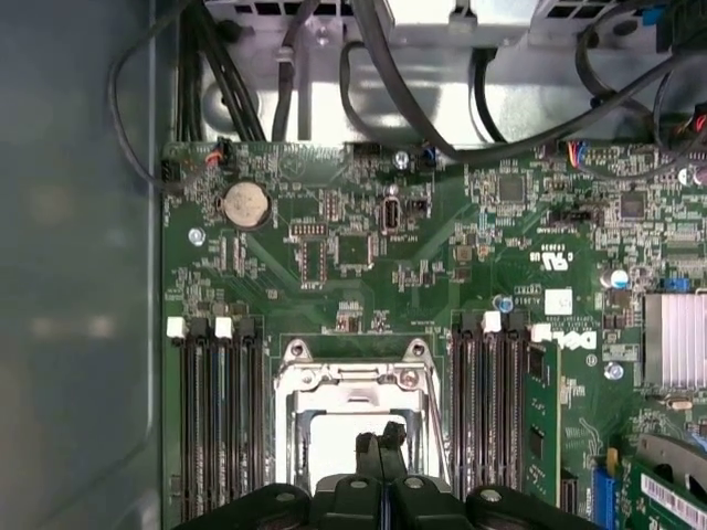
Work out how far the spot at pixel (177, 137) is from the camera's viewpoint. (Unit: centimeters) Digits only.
21.6
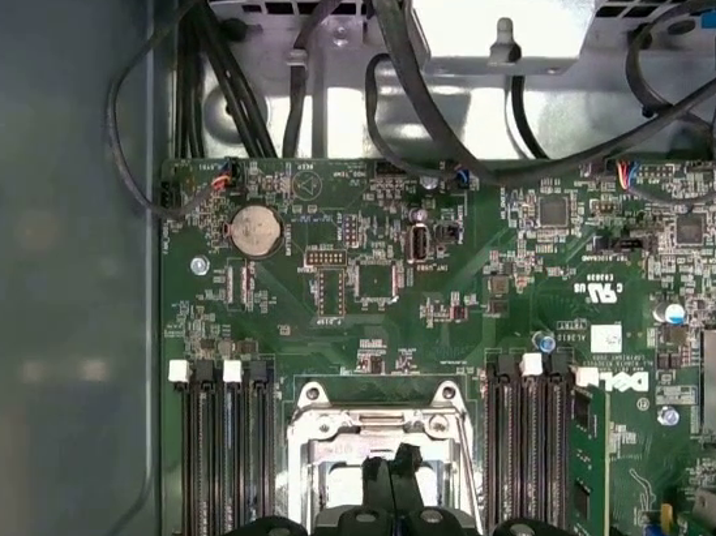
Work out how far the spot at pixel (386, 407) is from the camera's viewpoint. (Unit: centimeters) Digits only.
21.4
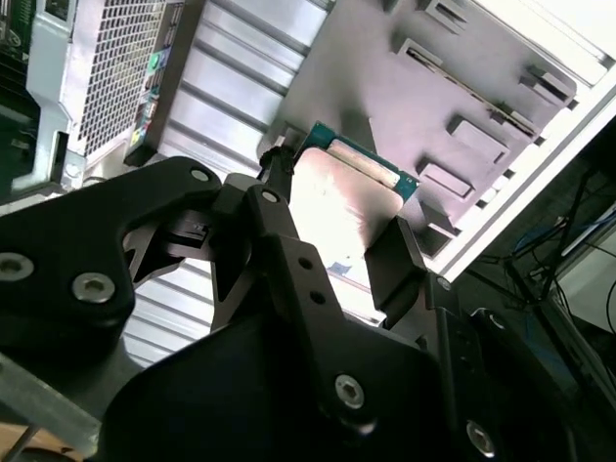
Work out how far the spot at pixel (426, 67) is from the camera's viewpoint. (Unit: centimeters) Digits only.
32.6
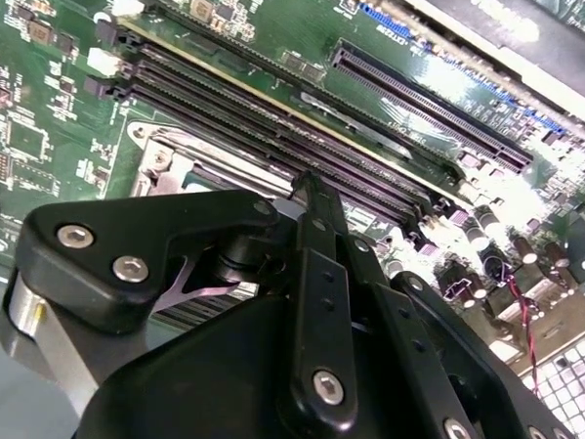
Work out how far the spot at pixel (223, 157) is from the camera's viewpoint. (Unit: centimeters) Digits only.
17.1
